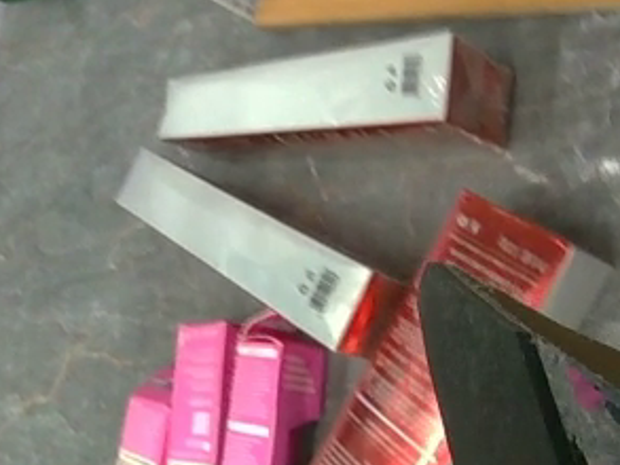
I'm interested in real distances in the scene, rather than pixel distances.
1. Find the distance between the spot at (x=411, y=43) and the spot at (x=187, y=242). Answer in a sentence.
Between the spot at (x=411, y=43) and the spot at (x=187, y=242), the distance is 158 mm.
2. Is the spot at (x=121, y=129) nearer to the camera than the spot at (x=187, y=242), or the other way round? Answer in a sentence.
Of the spot at (x=187, y=242) and the spot at (x=121, y=129), the one in front from the camera's view is the spot at (x=187, y=242).
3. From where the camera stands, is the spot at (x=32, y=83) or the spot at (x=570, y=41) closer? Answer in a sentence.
Of the spot at (x=32, y=83) and the spot at (x=570, y=41), nearest the camera position is the spot at (x=570, y=41).
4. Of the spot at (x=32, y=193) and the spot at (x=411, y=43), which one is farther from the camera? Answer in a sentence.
Between the spot at (x=411, y=43) and the spot at (x=32, y=193), the more distant from the lens is the spot at (x=32, y=193).
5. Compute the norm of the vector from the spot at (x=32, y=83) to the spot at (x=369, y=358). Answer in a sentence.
The straight-line distance between the spot at (x=32, y=83) and the spot at (x=369, y=358) is 479 mm.
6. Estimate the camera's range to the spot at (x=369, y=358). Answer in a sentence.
From where the picture was taken, the spot at (x=369, y=358) is about 387 mm away.
